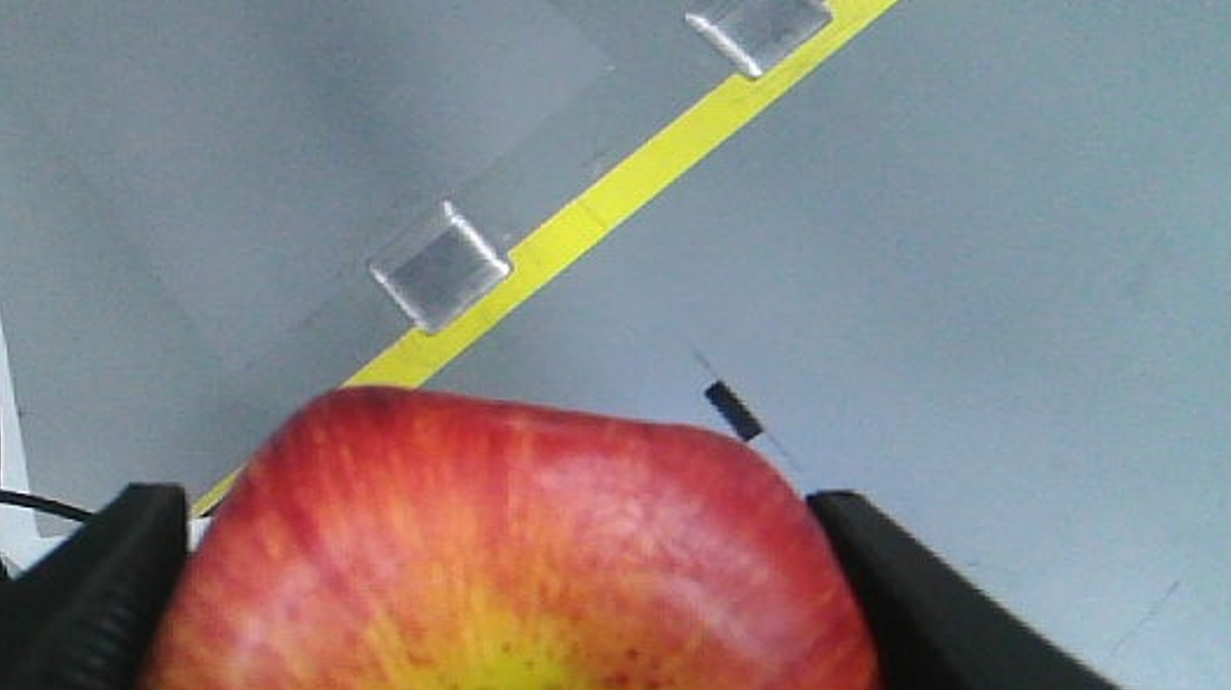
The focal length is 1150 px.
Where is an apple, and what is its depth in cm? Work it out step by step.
Position in the image: (480, 642)
Opposite edges: (157, 635), (867, 635)
Span in the image = 867 - 157 = 710 px
Physical span: about 6.0 cm
Depth = focal length * physical span / span in the image = 1150 * 6.0 / 710 = 9.7 cm
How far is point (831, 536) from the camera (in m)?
0.11
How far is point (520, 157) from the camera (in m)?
1.30
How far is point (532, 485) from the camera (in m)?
0.10
